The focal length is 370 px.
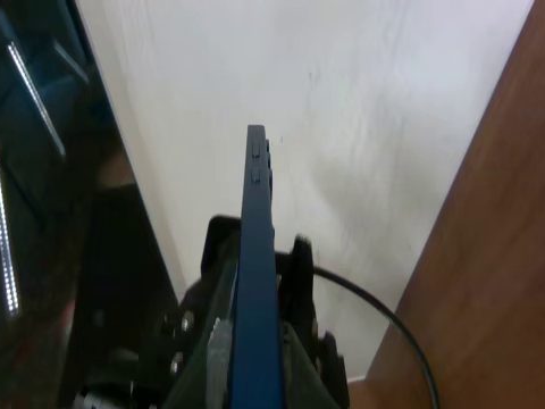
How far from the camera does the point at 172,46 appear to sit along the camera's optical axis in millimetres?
304

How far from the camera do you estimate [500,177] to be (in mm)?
405

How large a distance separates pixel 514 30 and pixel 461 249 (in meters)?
0.263

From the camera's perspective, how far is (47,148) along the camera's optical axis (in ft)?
3.779

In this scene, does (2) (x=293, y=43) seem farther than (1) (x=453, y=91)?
No

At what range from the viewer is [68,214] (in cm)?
131.5

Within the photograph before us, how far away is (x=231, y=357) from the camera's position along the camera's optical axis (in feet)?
0.239

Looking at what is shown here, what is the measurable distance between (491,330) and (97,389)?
440mm

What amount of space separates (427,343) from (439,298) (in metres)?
0.106

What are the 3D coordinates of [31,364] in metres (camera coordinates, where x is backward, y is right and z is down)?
(-1.608, -1.082, 0.715)

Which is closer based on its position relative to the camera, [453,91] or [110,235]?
[453,91]

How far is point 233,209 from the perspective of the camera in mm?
446

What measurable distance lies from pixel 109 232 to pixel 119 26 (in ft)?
3.789

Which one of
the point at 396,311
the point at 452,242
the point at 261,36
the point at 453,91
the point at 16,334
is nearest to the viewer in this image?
the point at 261,36

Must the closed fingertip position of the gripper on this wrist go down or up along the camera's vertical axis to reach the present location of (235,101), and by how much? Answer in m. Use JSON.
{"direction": "up", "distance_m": 0.132}

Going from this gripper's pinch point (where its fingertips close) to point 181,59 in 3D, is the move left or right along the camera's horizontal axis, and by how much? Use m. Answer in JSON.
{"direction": "left", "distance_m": 0.076}

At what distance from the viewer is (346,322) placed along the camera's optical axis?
28.13 inches

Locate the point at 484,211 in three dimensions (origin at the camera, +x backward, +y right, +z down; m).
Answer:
(-0.435, 0.247, 0.009)

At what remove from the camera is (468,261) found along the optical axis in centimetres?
47.6

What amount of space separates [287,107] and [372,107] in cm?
9.1

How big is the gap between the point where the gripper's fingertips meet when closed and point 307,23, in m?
0.289

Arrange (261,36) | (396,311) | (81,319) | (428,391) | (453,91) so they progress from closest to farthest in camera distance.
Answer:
(261,36), (453,91), (428,391), (396,311), (81,319)

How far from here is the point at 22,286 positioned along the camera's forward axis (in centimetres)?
149.2

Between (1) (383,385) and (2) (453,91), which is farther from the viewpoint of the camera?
(1) (383,385)

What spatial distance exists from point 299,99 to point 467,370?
1.435 feet

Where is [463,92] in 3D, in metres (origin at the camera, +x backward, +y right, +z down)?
(-0.392, 0.202, -0.118)

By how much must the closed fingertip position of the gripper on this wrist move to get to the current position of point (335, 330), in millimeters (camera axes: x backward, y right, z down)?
(-633, 126, 212)
